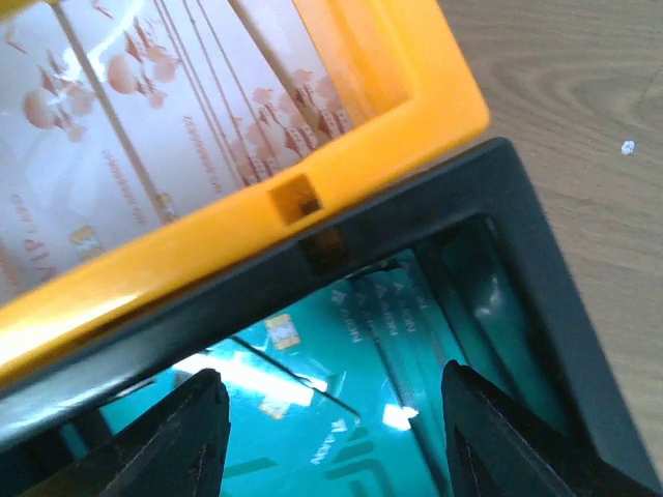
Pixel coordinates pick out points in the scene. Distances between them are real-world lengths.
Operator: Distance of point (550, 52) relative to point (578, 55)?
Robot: 10 mm.
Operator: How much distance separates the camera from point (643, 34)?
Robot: 138 mm.
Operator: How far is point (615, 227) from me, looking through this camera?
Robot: 142 mm.
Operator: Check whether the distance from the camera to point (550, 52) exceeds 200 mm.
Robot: Nope.
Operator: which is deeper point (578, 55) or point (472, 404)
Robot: Point (578, 55).
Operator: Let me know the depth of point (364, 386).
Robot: 134 mm.
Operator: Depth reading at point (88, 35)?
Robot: 127 mm.
